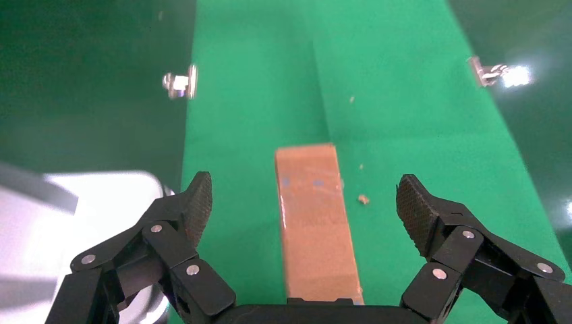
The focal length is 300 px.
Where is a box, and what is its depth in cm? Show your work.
Location: (313, 216)
Edge pixels: (281, 229), (348, 223)
Span in the image = sqrt((348 - 281)^2 + (229 - 223)^2) = 67 px
True span ≈ 5.1 cm
Distance = focal length * true span / span in the image = 300 * 5.1 / 67 = 22.8 cm
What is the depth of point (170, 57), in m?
0.639
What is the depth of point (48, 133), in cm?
59.3
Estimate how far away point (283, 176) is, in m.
0.245
